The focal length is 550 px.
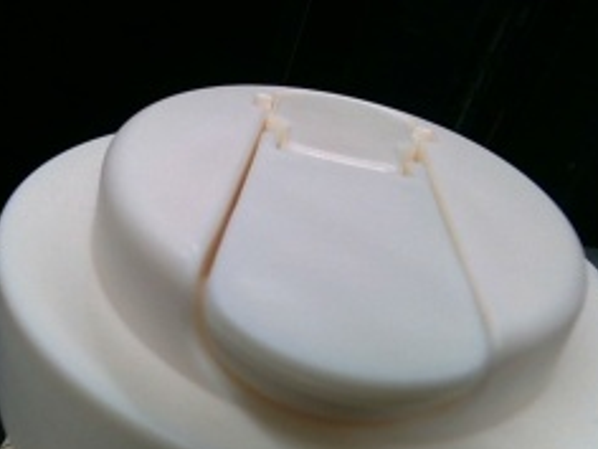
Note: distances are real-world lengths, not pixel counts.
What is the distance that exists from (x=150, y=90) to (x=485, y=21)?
84.9 cm

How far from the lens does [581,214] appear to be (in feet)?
5.109

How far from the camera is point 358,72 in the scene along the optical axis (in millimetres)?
1581

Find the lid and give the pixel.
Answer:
(323, 298)

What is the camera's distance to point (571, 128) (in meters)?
1.479

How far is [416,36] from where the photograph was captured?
1.482 meters

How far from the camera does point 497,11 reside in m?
1.425

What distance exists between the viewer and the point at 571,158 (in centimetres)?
149.0

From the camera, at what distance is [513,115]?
157.6 cm

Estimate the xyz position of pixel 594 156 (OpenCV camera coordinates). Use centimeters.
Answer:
(72.4, -17.0, 144.1)

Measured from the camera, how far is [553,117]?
1504 millimetres

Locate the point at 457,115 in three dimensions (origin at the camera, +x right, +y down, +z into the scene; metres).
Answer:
(0.437, -0.305, 1.594)
